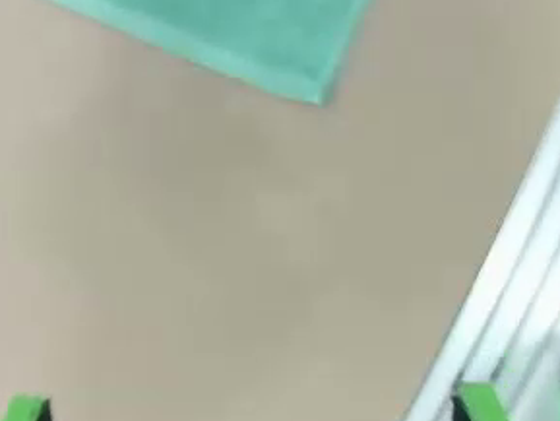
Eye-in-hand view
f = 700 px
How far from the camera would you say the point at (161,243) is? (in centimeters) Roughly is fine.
55 cm.
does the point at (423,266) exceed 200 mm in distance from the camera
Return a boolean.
True
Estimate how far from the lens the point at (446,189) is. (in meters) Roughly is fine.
0.51 m.
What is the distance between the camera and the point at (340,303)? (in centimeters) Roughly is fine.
53 cm.
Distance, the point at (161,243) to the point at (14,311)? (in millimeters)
150 mm.
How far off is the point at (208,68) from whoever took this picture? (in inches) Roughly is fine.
21 in.
